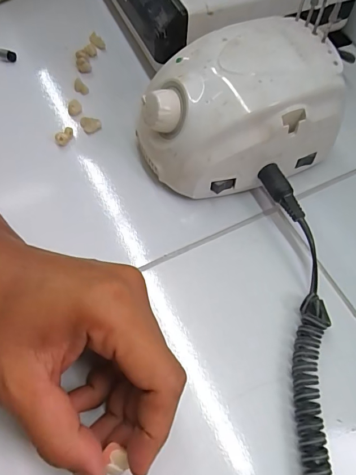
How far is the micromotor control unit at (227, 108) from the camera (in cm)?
27.9
